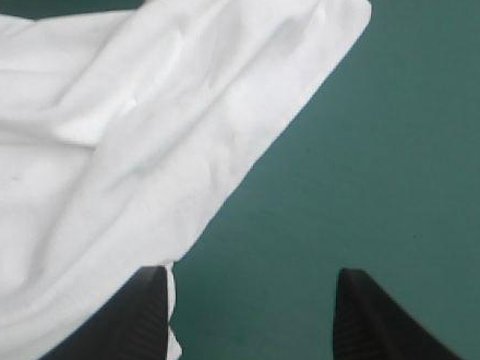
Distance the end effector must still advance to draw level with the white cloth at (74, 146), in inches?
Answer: About 9.3 inches, forward only.
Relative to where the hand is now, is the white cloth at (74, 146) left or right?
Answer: Left, I think.
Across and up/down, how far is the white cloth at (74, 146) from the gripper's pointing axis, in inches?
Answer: Shift 4.6 inches to the left and 1.7 inches down.
